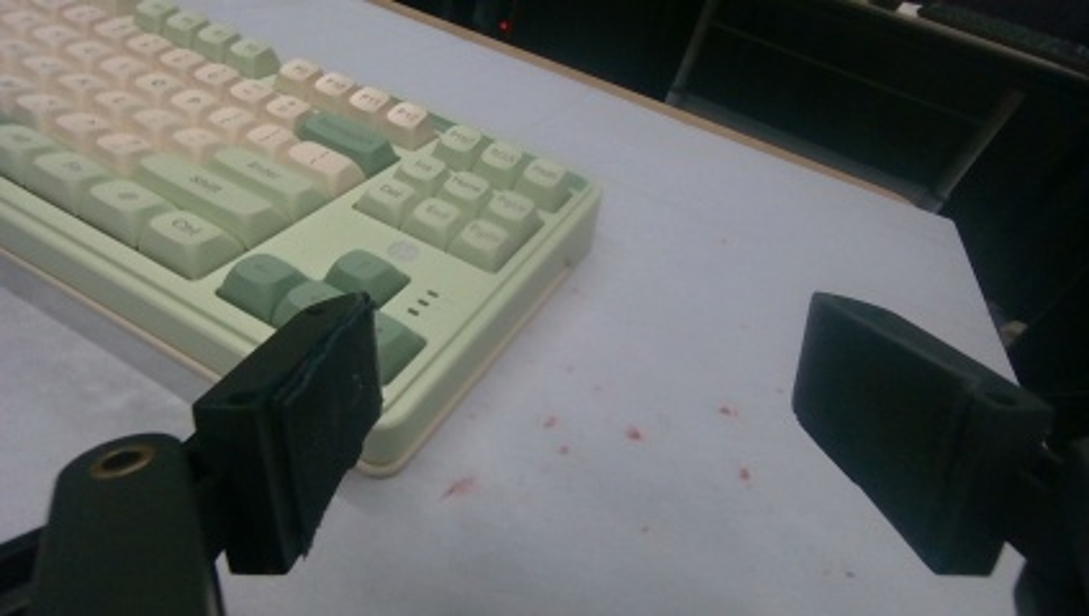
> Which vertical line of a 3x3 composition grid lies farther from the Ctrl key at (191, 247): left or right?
Right.
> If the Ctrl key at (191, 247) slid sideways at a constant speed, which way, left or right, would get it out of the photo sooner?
Left.
